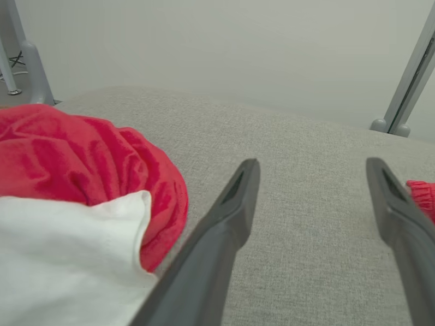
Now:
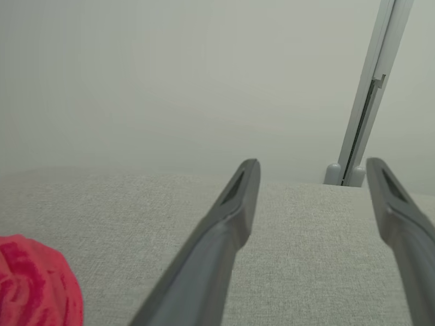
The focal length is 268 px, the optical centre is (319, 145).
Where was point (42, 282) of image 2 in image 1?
[156, 164]
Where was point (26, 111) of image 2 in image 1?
[101, 39]
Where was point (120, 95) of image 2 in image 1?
[186, 30]
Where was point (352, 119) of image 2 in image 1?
[406, 74]
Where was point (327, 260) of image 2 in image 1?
hidden
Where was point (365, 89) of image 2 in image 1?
[424, 43]
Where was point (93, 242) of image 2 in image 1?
[186, 145]
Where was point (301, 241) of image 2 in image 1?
[362, 169]
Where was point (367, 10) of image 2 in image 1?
out of view
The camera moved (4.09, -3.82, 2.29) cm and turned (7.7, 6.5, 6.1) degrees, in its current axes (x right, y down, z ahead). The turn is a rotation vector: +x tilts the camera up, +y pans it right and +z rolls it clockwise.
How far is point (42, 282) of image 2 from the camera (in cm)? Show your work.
Match in image 1: (156, 164)
Lens distortion: too large to triangulate
Depth: about 17.9 cm
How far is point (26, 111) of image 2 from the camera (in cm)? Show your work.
Match in image 1: (101, 39)
Lens distortion: too large to triangulate
Depth: about 58.0 cm
